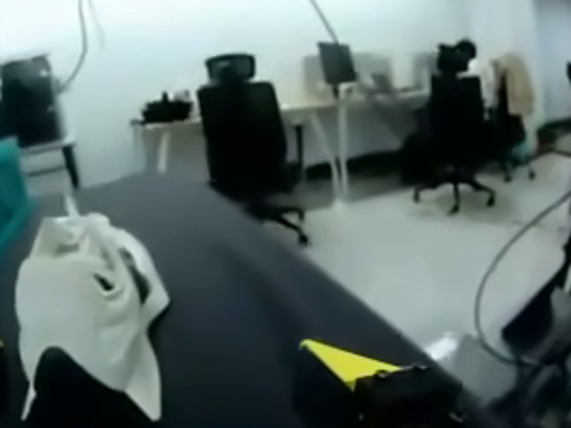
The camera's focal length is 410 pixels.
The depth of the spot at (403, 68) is 3.83 meters.
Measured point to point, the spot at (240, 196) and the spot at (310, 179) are 1.46 meters apart.
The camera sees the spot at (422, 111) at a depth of 3.45 meters.
